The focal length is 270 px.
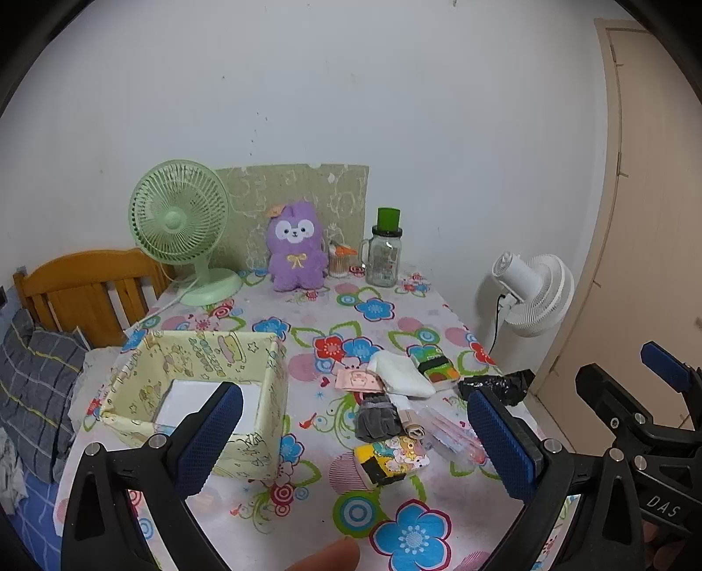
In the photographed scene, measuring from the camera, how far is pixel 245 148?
1.801 ft

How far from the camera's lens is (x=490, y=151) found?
2.134ft

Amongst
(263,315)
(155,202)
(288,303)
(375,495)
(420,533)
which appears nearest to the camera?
(420,533)

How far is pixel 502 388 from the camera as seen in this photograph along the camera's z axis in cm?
32.9

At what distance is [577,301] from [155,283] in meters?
1.672

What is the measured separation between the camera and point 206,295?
549mm

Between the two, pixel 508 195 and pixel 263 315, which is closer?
pixel 263 315

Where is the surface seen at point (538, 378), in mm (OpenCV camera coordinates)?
(1034, 402, 1216)

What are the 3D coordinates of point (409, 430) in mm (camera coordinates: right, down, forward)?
(61, 137, 273)

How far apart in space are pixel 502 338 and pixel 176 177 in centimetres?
130.2

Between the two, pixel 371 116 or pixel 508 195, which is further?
pixel 508 195

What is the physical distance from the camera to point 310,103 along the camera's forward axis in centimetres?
51.9

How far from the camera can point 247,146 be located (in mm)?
547

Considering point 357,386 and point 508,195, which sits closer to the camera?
point 357,386

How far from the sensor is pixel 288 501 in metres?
0.225

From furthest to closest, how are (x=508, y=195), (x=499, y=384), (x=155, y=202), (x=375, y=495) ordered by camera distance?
(x=508, y=195), (x=155, y=202), (x=499, y=384), (x=375, y=495)

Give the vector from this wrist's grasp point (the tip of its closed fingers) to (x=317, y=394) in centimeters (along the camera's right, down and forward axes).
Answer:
(-5.1, 8.8, 23.3)

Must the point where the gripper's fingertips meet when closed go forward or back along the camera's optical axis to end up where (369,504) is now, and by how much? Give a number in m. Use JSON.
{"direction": "forward", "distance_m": 0.099}

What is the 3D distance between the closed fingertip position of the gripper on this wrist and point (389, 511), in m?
0.205

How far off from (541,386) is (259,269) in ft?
4.903

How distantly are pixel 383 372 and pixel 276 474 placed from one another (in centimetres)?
19.2

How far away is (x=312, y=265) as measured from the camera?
608 millimetres

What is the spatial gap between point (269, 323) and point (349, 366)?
7.38 inches

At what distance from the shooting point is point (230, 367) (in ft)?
1.084

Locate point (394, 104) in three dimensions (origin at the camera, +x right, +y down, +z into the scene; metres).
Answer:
(0.105, -0.525, 0.552)

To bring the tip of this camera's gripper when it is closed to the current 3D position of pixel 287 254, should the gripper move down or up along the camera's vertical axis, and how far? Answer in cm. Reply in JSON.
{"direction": "up", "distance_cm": 15.3}

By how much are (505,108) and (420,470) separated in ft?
3.137
